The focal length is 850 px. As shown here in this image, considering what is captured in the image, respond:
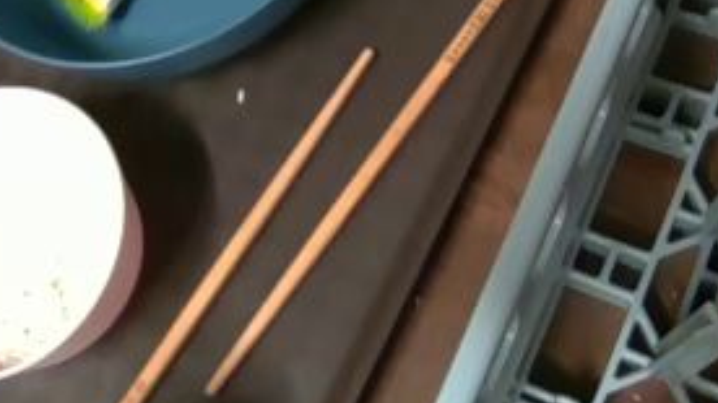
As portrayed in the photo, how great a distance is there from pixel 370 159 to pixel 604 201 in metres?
0.093

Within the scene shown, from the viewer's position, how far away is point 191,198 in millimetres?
361

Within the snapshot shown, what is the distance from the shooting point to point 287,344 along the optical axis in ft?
1.088

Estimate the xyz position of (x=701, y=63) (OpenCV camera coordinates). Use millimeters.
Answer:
(133, -54, 336)

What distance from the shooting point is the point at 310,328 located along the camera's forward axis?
0.332m

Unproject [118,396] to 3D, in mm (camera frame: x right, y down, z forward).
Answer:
(-98, 79, 337)

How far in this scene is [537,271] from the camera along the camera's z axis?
262 mm

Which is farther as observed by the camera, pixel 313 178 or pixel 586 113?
pixel 313 178

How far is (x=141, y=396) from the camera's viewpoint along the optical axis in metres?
0.332

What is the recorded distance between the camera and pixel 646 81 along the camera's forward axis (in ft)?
1.082

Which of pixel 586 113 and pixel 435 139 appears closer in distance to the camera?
pixel 586 113

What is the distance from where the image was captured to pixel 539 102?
0.347 meters

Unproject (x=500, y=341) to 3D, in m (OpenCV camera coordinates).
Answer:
(0.039, 0.039, 0.232)

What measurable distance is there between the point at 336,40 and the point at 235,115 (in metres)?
0.056

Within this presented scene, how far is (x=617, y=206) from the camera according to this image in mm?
326

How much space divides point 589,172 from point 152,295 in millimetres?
183

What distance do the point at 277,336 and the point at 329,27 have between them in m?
0.139

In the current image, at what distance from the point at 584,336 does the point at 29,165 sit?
0.237 meters

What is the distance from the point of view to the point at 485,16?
0.360m

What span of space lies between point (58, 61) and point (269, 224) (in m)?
0.110
